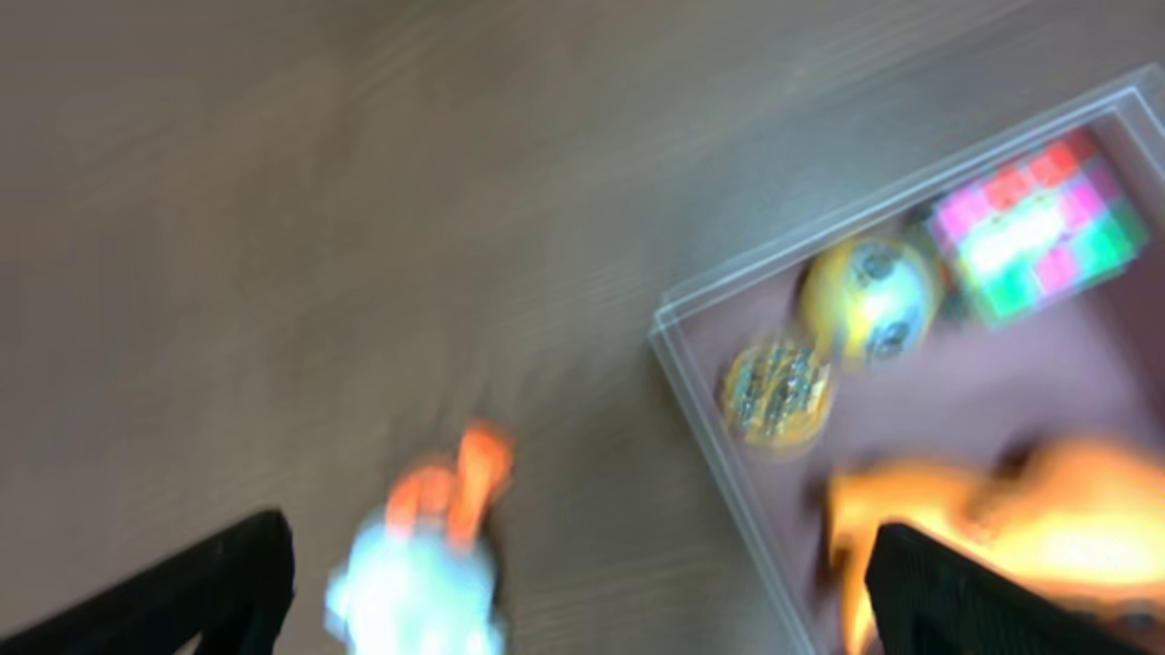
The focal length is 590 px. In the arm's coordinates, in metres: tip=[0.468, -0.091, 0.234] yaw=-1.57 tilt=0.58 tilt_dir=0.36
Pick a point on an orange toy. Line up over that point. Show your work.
Orange toy: at (1062, 524)
Where the gripper would land: (680, 425)
Gap right in the picture ≈ 0.156 m
Gap up in the picture ≈ -0.033 m
Picture right, in the arm's axes = (cos(yaw), sin(yaw)) = (cos(-1.57), sin(-1.57)) = (0.001, -1.000)
Picture up, in the arm's axes = (-sin(yaw), cos(yaw)) = (1.000, 0.001)
Move = gap right × picture right + gap up × picture up = 0.156 × (0.001, -1.000) + (-0.033) × (1.000, 0.001) = (-0.033, -0.156) m
Goal = tip + move = (0.468, -0.091) + (-0.033, -0.156) = (0.435, -0.247) m
Distance to move = √((-0.033)² + (-0.156)²) = 0.159 m
Lined up before moving (within 0.02 m)? 0.159 ≥ 0.02, so no
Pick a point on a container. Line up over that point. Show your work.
Container: at (1049, 373)
Where the gripper would land: (680, 425)
Gap right in the picture ≈ 0.181 m
Gap up in the picture ≈ 0.029 m
Picture right, in the arm's axes = (cos(yaw), sin(yaw)) = (cos(-1.57), sin(-1.57)) = (0.001, -1.000)
Picture up, in the arm's axes = (-sin(yaw), cos(yaw)) = (1.000, 0.001)
Move = gap right × picture right + gap up × picture up = 0.181 × (0.001, -1.000) + 0.029 × (1.000, 0.001) = (0.029, -0.181) m
Goal = tip + move = (0.468, -0.091) + (0.029, -0.181) = (0.497, -0.272) m
Distance to move = √(0.029² + (-0.181)²) = 0.183 m
Lined up before moving (within 0.02 m)? 0.183 ≥ 0.02, so no
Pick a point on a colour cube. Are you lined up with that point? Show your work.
Colour cube: at (1038, 230)
Where the gripper would land: (680, 425)
Gap right in the picture ≈ 0.153 m
Gap up in the picture ≈ 0.088 m
Picture right, in the arm's axes = (cos(yaw), sin(yaw)) = (cos(-1.57), sin(-1.57)) = (0.001, -1.000)
Picture up, in the arm's axes = (-sin(yaw), cos(yaw)) = (1.000, 0.001)
Move = gap right × picture right + gap up × picture up = 0.153 × (0.001, -1.000) + 0.088 × (1.000, 0.001) = (0.088, -0.153) m
Goal = tip + move = (0.468, -0.091) + (0.088, -0.153) = (0.556, -0.244) m
Distance to move = √(0.088² + (-0.153)²) = 0.177 m
Lined up (within 0.02 m)? 0.177 ≥ 0.02, so no
